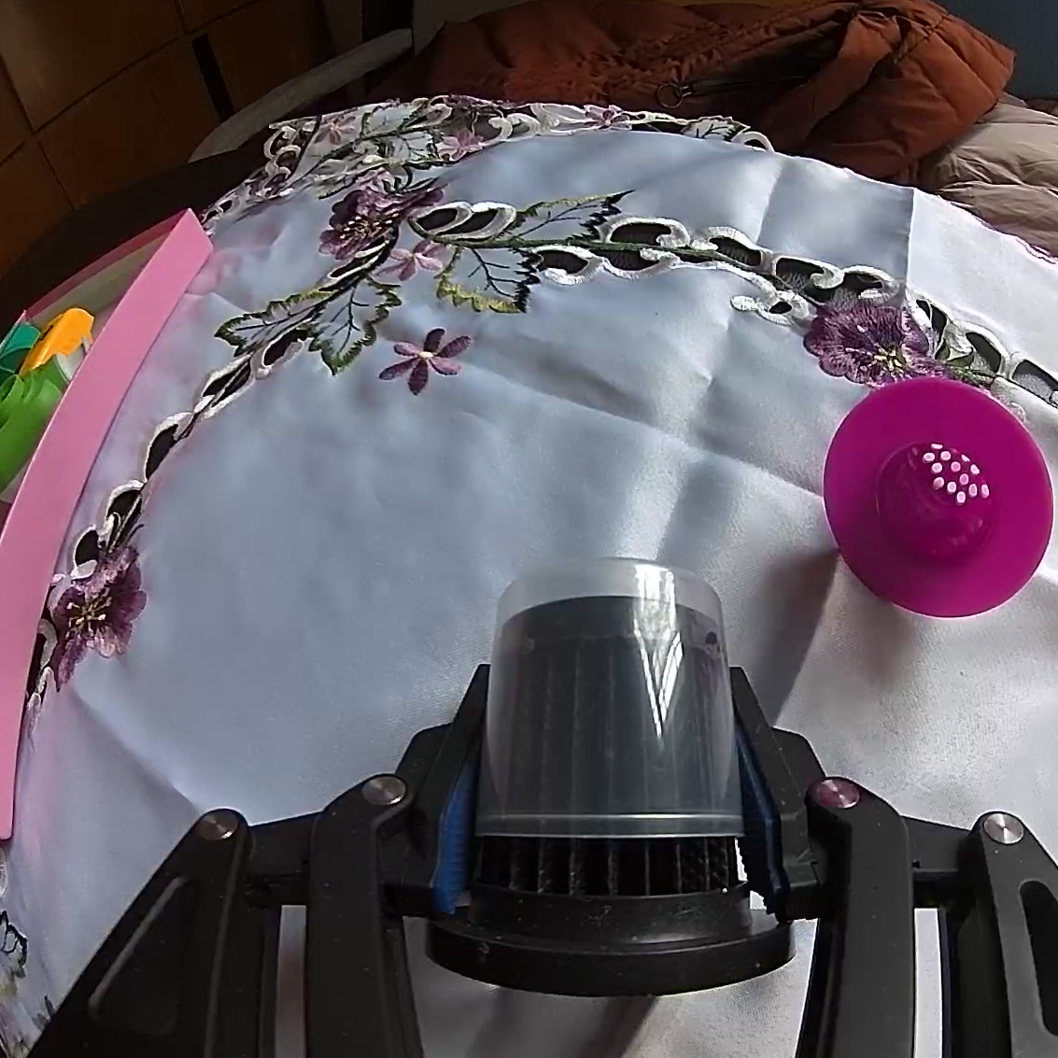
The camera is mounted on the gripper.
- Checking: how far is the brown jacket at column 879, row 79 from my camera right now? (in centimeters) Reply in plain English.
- Measured from the camera, the brown jacket at column 879, row 79 is 31.4cm away.
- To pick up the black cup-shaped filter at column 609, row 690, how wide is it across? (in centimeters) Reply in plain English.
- Width-wise, the black cup-shaped filter at column 609, row 690 comes in at 3.9cm.
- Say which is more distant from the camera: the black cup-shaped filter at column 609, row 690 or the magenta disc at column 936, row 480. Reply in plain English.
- When the black cup-shaped filter at column 609, row 690 and the magenta disc at column 936, row 480 are compared by camera distance, the farther is the magenta disc.
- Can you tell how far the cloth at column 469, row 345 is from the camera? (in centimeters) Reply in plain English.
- The range from the camera to the cloth at column 469, row 345 is 16.9cm.
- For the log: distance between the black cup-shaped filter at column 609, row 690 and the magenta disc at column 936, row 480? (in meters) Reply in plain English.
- Between the black cup-shaped filter at column 609, row 690 and the magenta disc at column 936, row 480, the distance is 0.084m.
